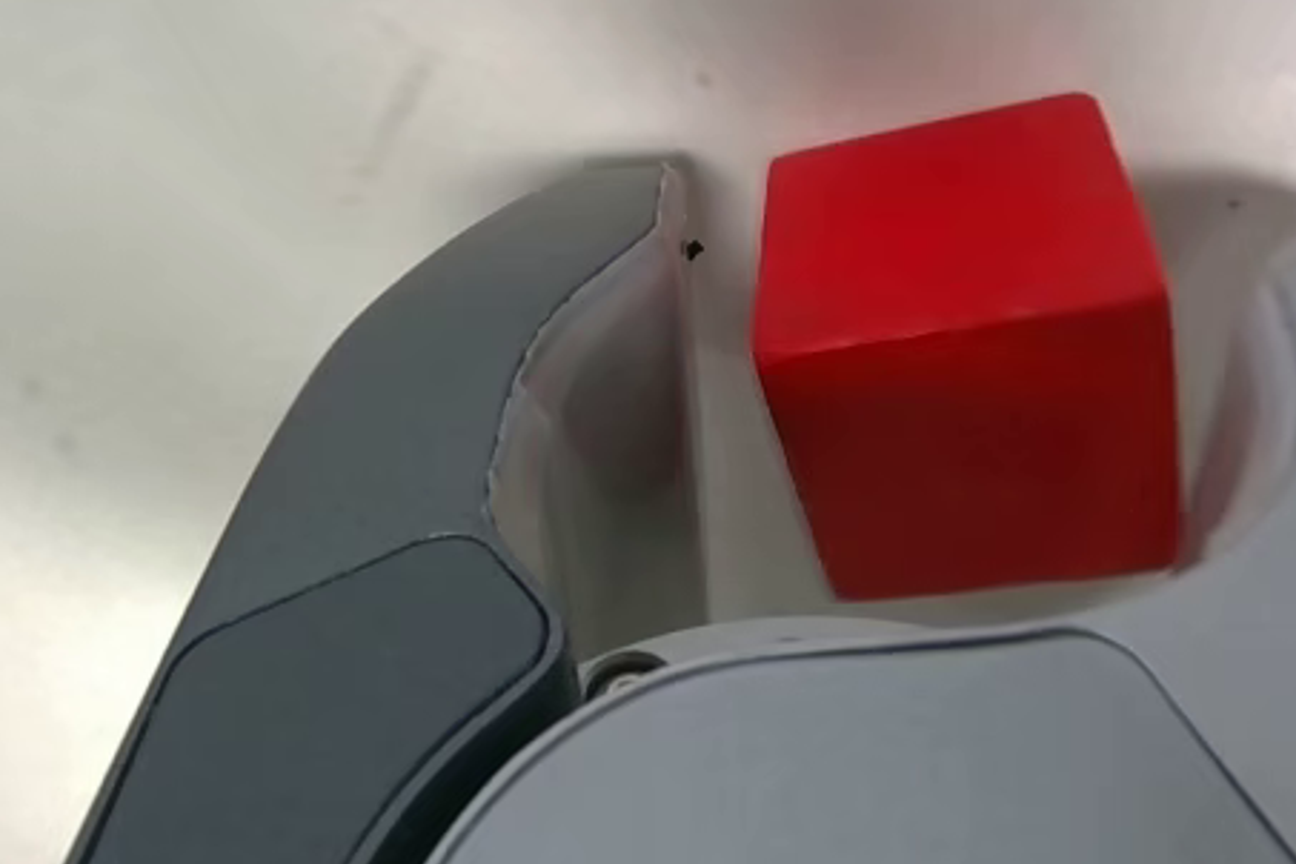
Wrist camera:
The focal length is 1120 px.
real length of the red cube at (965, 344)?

2.1 inches.

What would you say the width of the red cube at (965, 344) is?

1.5 inches.

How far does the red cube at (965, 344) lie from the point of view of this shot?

4.1 inches.

